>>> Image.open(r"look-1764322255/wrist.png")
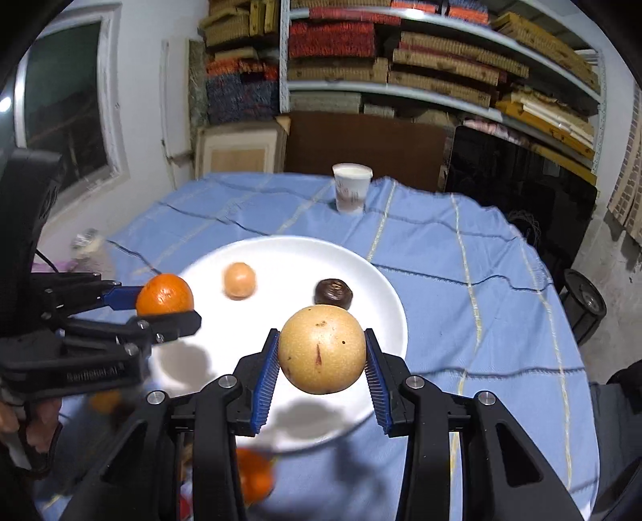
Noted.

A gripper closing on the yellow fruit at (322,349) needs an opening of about 0.038 metres.
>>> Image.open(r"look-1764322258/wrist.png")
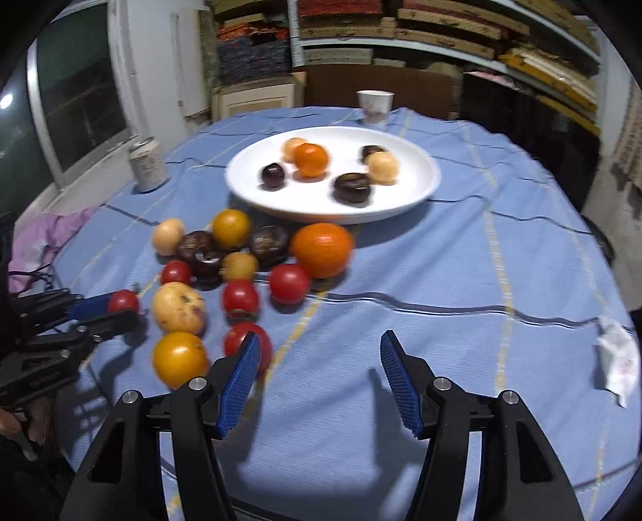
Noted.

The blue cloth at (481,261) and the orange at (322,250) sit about 0.154 metres from each other.
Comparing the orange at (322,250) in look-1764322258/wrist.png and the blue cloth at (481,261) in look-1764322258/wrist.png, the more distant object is the blue cloth.
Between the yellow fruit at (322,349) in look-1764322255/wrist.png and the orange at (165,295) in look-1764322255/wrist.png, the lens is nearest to the yellow fruit.
